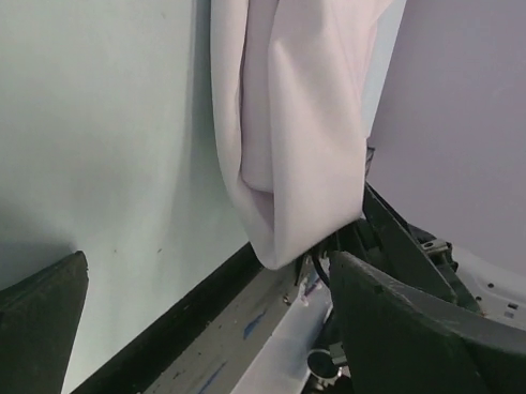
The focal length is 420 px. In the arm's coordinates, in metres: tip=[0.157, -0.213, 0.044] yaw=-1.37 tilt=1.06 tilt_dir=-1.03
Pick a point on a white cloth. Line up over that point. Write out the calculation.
White cloth: at (295, 14)
Going straight down, the gripper lands at: (117, 227)
Gap right in the picture ≈ 0.079 m
Gap up in the picture ≈ 0.070 m
Picture right, in the arm's axes = (cos(yaw), sin(yaw)) = (cos(-1.37), sin(-1.37)) = (0.199, -0.980)
Picture up, in the arm's axes = (-sin(yaw), cos(yaw)) = (0.980, 0.199)
Move = gap right × picture right + gap up × picture up = 0.079 × (0.199, -0.980) + 0.070 × (0.980, 0.199) = (0.084, -0.063) m
Goal = tip + move = (0.157, -0.213) + (0.084, -0.063) = (0.241, -0.276) m
Length of the move = √(0.084² + (-0.063)²) = 0.105 m
Lined up before moving (within 0.02 m)? 0.105 ≥ 0.02, so no
